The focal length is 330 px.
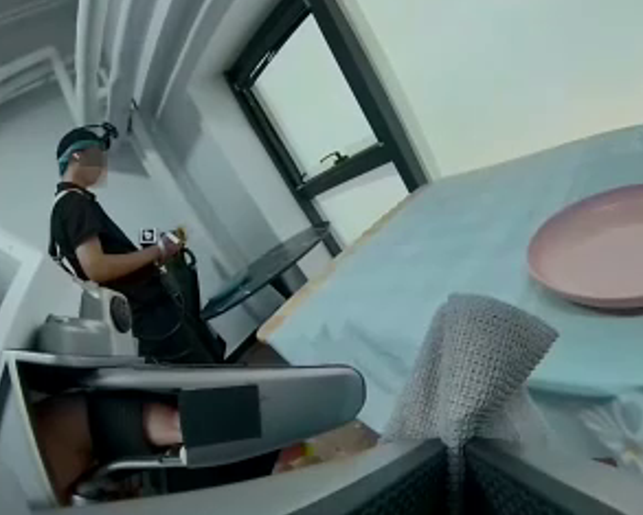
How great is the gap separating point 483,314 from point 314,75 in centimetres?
183.2

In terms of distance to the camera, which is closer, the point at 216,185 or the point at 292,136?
the point at 292,136

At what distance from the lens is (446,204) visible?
2.550 ft

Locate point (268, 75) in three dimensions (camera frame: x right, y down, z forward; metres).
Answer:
(-0.353, -1.028, 1.894)

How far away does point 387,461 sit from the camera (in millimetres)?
87

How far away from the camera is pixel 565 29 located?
74.4 cm

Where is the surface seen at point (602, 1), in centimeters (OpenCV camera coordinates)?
(73.6, -81.5, 60.9)

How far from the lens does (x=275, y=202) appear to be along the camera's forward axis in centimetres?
216.9

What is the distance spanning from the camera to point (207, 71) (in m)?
1.892

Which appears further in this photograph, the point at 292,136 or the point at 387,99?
the point at 292,136

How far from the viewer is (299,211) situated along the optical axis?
2.250 meters

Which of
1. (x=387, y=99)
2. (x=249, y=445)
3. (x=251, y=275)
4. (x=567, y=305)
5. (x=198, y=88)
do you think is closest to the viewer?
(x=249, y=445)

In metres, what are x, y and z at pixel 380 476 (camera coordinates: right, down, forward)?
(0.012, 0.059, 0.079)

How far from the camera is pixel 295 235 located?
206.6 cm

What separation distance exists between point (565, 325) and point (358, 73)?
1.413 m

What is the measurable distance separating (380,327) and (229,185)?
1.921 metres

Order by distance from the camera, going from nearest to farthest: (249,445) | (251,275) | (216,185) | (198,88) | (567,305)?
(249,445) < (567,305) < (251,275) < (198,88) < (216,185)

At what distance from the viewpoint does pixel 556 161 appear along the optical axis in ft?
2.026

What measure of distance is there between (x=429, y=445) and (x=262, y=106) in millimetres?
2264

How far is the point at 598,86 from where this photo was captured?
751 millimetres

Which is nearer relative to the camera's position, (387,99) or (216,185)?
(387,99)

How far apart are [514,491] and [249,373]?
98mm

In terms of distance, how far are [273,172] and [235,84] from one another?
59.1 centimetres
